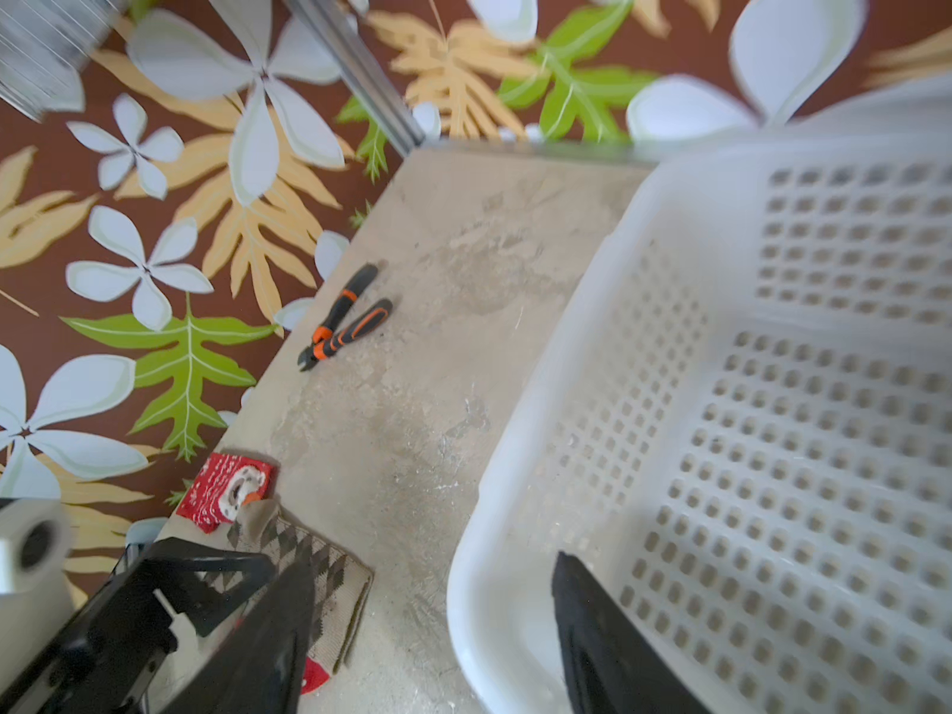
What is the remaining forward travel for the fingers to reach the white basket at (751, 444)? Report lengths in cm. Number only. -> 11.6
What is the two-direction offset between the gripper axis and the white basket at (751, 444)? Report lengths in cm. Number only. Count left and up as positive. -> (-17.6, -5.1)
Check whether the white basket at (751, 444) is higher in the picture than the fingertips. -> yes
